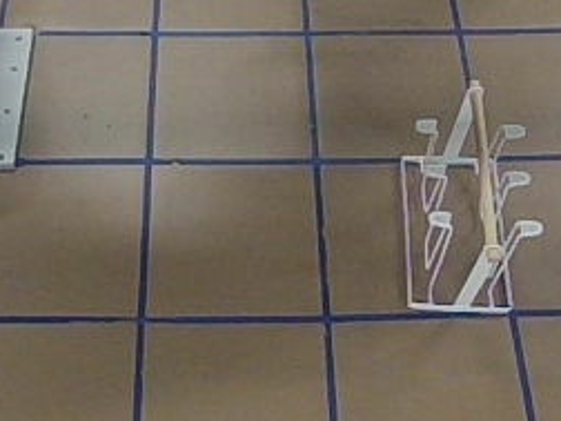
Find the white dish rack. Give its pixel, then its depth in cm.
(464, 243), 110.7 cm
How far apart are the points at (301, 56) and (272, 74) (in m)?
0.06
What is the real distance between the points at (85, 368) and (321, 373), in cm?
29.5
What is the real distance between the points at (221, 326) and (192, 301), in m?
0.05
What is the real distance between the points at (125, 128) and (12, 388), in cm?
40.7
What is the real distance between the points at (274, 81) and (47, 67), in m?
0.35
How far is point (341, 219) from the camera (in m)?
1.14
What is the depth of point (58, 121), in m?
1.22
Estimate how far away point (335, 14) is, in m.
1.31
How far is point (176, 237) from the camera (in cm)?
112.0
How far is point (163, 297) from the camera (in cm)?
107.7
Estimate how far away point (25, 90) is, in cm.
123.6
